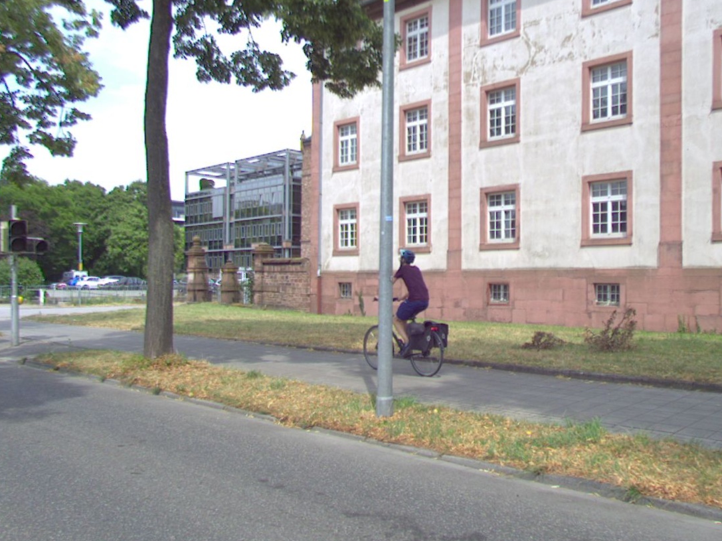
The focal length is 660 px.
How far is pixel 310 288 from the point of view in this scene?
28061 mm

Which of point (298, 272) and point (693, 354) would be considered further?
point (298, 272)

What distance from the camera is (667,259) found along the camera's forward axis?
1689 cm

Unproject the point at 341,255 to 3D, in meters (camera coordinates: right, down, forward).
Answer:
(-0.73, -0.56, 26.70)

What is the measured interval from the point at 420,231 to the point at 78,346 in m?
12.3

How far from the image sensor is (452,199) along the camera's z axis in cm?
2245

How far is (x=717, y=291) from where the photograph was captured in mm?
15942

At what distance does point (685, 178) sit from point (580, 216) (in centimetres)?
321

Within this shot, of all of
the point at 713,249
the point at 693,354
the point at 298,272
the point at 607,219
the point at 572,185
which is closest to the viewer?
the point at 693,354

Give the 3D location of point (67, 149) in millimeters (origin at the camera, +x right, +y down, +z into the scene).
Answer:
(-9312, -3770, 22439)

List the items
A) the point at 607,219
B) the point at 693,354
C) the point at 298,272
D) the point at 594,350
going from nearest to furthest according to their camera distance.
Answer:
the point at 693,354, the point at 594,350, the point at 607,219, the point at 298,272

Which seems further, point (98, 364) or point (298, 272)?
point (298, 272)

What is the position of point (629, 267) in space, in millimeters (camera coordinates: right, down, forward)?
(7442, -78, 17680)

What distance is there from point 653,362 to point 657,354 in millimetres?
1146

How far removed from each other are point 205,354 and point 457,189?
11976 millimetres

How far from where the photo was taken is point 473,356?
1096cm

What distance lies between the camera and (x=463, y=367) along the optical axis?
34.1 ft

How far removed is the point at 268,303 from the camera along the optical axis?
30.0 meters

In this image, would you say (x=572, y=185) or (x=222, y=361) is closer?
(x=222, y=361)

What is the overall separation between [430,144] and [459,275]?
15.5 feet

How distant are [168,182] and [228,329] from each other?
6.83 m

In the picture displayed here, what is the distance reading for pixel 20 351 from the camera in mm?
15415

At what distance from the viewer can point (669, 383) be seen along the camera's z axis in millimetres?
8281
